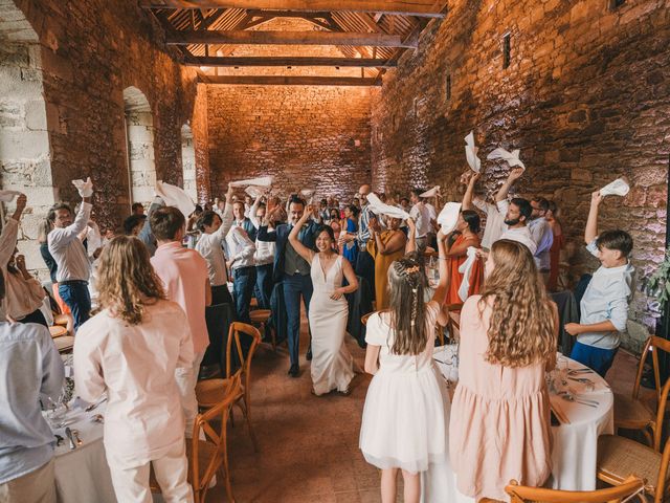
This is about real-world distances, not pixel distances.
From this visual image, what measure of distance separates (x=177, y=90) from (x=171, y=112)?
36.5 inches

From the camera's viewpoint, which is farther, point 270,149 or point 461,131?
point 270,149

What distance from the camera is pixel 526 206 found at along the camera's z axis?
354 centimetres

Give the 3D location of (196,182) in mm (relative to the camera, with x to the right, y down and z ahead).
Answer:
(-3888, -1922, 11984)

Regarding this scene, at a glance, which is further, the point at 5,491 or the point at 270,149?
the point at 270,149

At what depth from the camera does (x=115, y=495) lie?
5.92ft

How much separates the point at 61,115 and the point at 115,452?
4.65m

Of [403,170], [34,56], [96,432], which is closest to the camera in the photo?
[96,432]

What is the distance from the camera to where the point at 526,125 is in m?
5.69

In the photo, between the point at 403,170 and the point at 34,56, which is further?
the point at 403,170

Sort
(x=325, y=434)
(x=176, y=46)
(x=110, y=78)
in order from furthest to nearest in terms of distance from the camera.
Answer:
(x=176, y=46)
(x=110, y=78)
(x=325, y=434)

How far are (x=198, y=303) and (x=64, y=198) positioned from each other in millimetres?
3280

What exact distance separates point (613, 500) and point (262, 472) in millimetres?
1907

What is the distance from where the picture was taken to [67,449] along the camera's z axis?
1701 mm

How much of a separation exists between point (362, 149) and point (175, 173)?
7.21 m

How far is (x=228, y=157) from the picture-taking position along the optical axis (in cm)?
1448

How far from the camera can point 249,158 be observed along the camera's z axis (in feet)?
47.8

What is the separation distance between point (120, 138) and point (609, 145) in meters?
6.61

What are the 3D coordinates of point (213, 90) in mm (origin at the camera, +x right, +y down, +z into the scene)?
(-4027, -5306, 14117)

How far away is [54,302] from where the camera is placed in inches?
180

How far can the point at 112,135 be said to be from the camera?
21.0 feet

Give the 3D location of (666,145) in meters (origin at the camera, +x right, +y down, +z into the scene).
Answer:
(2.80, -0.90, 3.61)

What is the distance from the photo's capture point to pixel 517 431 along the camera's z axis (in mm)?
1615
